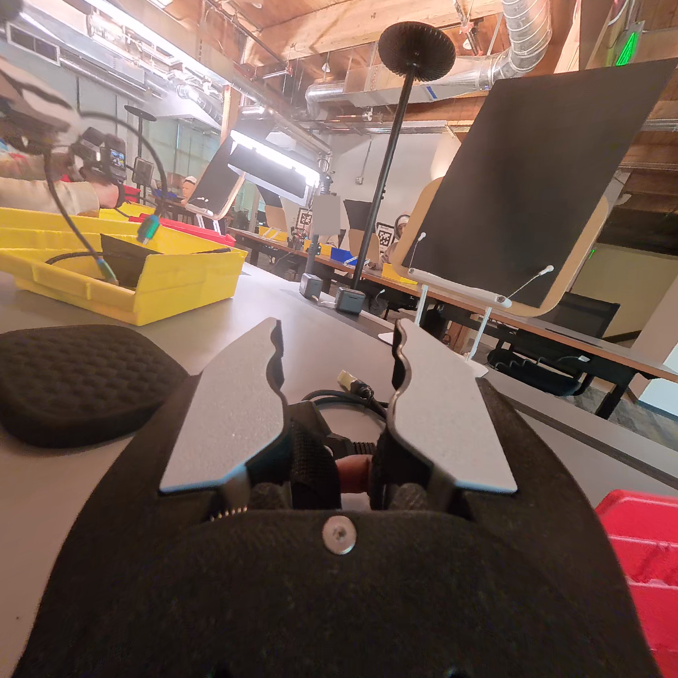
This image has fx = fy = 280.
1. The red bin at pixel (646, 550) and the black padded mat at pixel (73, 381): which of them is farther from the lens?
The black padded mat, by depth.
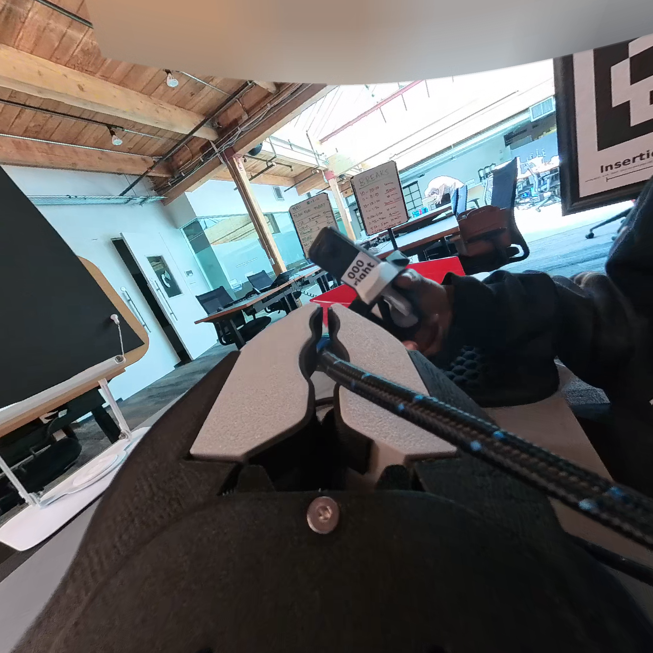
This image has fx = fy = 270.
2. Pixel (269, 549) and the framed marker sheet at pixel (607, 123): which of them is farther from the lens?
The framed marker sheet at pixel (607, 123), by depth.
